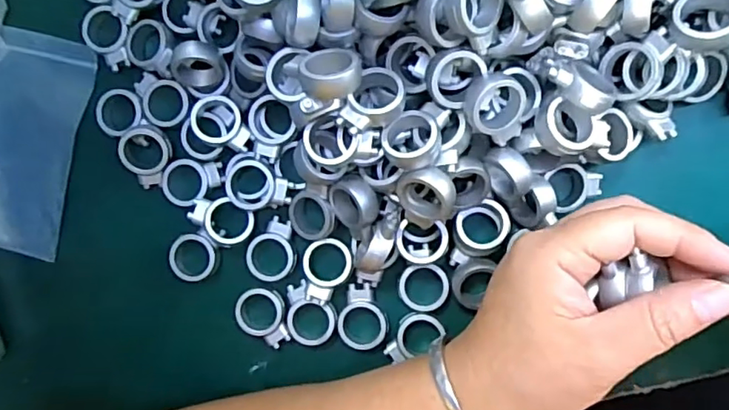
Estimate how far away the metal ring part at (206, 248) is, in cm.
30.3
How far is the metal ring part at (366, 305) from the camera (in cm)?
29.5
